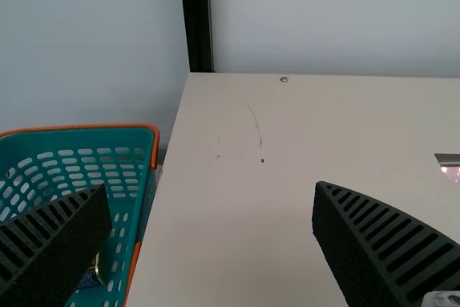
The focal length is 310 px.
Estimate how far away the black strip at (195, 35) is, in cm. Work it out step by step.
True size ≈ 4.0 cm
Opposite edges: (186, 36), (211, 35)
Apparent size = √((211 - 186)² + (36 - 35)²) = 25 px
Depth = focal length × true size / apparent size = 310 × 4.0 / 25 = 49.6 cm
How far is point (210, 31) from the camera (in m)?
0.51
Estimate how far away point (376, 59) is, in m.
0.56
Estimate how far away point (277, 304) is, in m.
0.29
